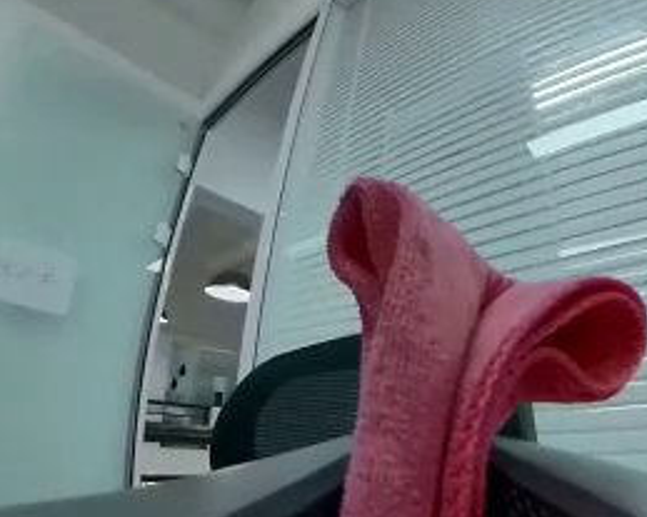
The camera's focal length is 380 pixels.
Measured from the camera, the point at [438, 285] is 3.3 inches away.
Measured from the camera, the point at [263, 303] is 30.3 inches away.
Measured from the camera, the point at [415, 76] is 27.4 inches away.
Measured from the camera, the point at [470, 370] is 3.0 inches away.
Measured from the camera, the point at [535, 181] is 16.3 inches away.
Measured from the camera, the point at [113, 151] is 60.5 inches away.
